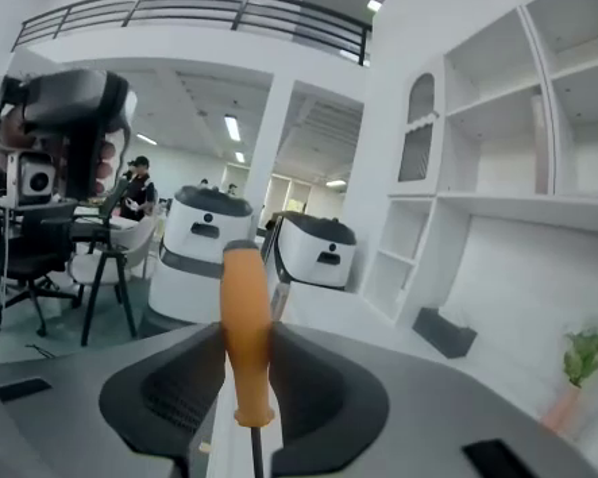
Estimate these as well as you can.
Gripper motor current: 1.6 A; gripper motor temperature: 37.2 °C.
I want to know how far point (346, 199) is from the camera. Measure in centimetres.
201.7 centimeters
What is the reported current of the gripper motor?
The reported gripper motor current is 1.6 A.
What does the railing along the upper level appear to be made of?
The railing appears to be made of metal.
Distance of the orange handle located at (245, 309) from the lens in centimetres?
10.3 centimeters
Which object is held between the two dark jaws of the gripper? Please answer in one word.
Screwdriver
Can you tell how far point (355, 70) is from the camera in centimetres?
176.5 centimeters
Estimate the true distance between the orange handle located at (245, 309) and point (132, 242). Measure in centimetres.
151.4 centimeters
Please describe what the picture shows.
The picture shows a gripper holding an orange-handled tool in a bright office space, with white shelving on the right, white and black machines in the middle, and chairs and people on the left.
